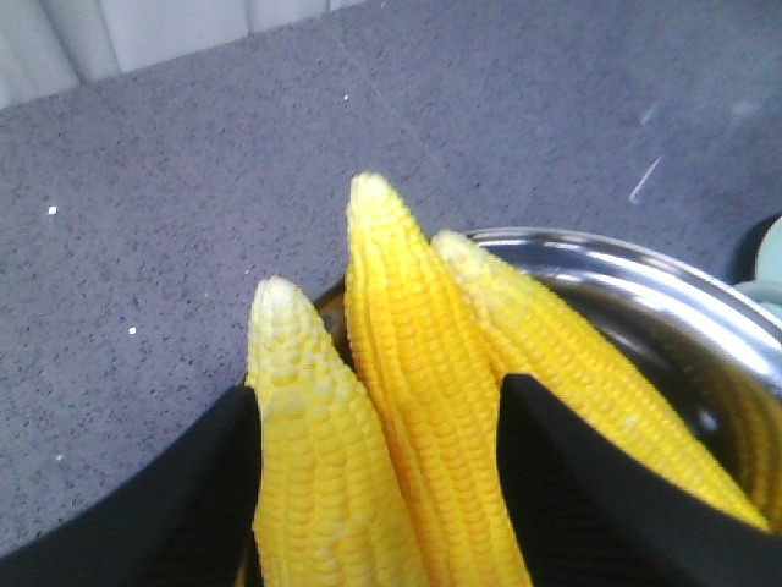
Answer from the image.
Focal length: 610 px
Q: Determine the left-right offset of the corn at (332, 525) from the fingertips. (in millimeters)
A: Best guess: 12 mm left.
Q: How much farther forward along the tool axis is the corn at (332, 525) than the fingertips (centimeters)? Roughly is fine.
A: Close to 3 cm.
